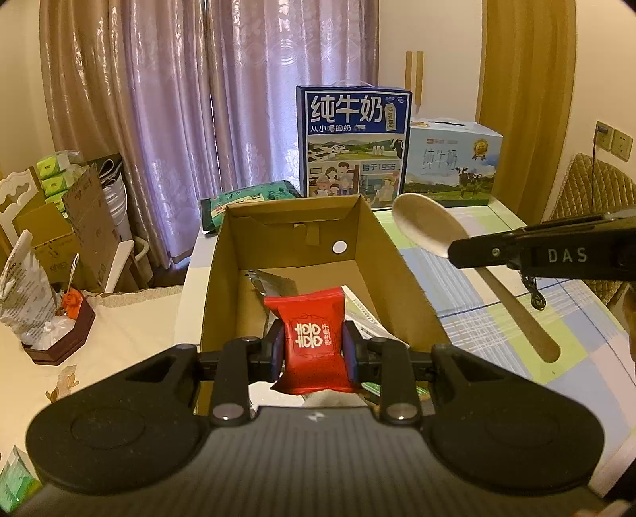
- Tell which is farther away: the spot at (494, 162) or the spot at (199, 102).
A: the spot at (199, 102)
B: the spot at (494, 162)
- A
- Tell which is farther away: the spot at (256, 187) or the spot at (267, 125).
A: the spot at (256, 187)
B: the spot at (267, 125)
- B
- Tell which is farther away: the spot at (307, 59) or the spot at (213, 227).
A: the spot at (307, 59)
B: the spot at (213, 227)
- A
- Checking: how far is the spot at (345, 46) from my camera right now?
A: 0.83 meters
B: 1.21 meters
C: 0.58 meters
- B
